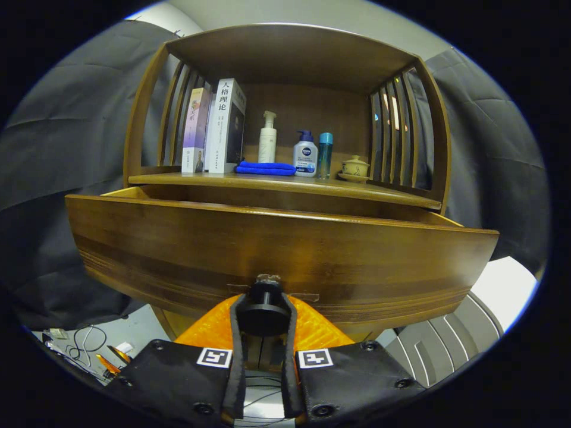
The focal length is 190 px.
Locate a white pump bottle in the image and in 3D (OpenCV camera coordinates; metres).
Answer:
(268, 137), at (-0.040, -0.224, 0.461)

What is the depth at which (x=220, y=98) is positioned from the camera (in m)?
0.342

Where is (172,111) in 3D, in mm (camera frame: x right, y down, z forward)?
(-280, -310, 372)

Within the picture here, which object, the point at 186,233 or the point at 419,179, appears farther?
the point at 419,179

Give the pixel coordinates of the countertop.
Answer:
(395,192)

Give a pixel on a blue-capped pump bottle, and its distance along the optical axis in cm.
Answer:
(304,154), 46.6 cm

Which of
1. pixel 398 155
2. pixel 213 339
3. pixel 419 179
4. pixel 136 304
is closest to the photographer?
pixel 213 339

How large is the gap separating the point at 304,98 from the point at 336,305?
2.130 ft

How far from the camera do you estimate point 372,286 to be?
0.486 feet

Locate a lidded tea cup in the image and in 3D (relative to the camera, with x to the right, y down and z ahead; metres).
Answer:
(355,167), at (0.189, -0.143, 0.484)

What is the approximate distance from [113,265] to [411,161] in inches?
20.72

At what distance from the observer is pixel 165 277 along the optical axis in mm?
142

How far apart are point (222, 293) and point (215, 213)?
0.259 ft

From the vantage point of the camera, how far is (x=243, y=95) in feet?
1.459

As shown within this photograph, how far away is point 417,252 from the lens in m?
0.142

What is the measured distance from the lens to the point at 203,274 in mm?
142

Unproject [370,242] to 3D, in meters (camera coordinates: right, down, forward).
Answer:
(0.065, 0.024, 0.138)

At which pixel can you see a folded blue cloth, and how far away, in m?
(265, 168), 0.429 m

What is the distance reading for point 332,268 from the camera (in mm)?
143

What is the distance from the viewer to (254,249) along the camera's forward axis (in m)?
0.137

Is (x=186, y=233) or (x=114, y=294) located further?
(x=114, y=294)

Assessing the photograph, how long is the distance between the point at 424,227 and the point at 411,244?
0.021 meters
